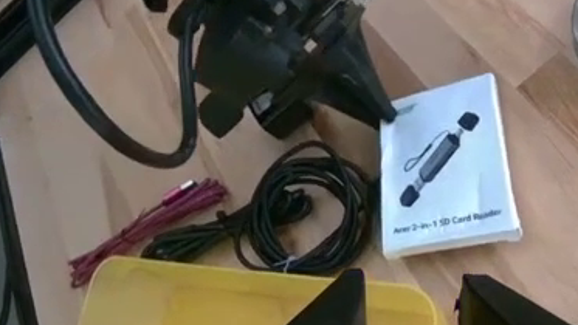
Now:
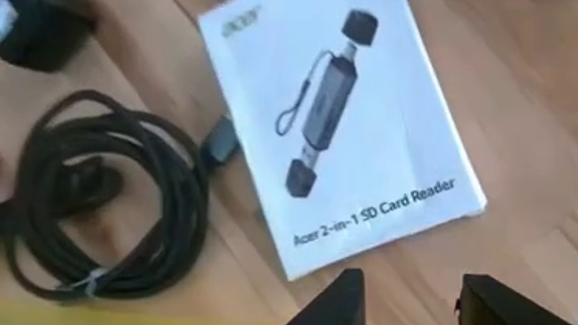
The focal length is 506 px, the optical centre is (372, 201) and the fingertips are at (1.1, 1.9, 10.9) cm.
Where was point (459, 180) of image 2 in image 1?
[504, 210]
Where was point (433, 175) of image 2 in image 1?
[489, 205]
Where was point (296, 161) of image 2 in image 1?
[410, 186]
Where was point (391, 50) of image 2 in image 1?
[482, 133]
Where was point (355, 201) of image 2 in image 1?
[438, 213]
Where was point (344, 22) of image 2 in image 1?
[460, 117]
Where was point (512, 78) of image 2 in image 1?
[577, 152]
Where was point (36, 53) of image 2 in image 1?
[275, 126]
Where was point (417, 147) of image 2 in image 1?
[483, 188]
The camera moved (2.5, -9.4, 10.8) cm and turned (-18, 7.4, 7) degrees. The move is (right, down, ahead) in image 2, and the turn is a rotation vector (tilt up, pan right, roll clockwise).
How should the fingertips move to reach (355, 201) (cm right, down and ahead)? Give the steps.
Match in image 1: (438, 213)
Lens distortion: small
With the camera's turn undone = (438, 213) rotated by (18, -7.4, -7) degrees = (364, 46)
Shift in y = 46 - 201 = -155 px
Pixels from centre = 46 - 201 = -155 px
Depth = (focal length * move down - pixels from centre * move ahead) / shift = (506 * (-9.4) - (-155) * 10.8) / (-155) = (-4756.4 - (-1674)) / (-155) = -3082.4 / (-155) = 19.9 cm
Right of the camera = (x - centre x) * depth / focal length = (355 - 372) * 19.9 / 506 = -0.7 cm
Down from the camera = (y - centre y) * depth / focal length = (201 - 201) * 19.9 / 506 = 0.0 cm
From the fingertips = (right, down, depth) - fingertips = (-0.7, 0.0, 19.9) - (1.1, 1.9, 10.9) = (-1.8, -1.9, 9.0) cm
Between the fingers? no
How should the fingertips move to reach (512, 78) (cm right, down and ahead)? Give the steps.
Match in image 1: (577, 152)
Lens distortion: small
With the camera's turn undone = (577, 152) rotated by (18, -7.4, -7) degrees = (501, -36)
Shift in y = -36 - 78 = -114 px
Pixels from centre = -36 - 201 = -237 px
Depth = (focal length * move down - pixels from centre * move ahead) / shift = (506 * (-9.4) - (-237) * 10.8) / (-114) = (-4756.4 - (-2559.6)) / (-114) = -2196.8 / (-114) = 19.3 cm
Right of the camera = (x - centre x) * depth / focal length = (512 - 372) * 19.3 / 506 = 5.3 cm
Down from the camera = (y - centre y) * depth / focal length = (78 - 201) * 19.3 / 506 = -4.7 cm
From the fingertips = (right, down, depth) - fingertips = (5.3, -4.7, 19.3) - (1.1, 1.9, 10.9) = (4.2, -6.6, 8.4) cm
Between the fingers? no
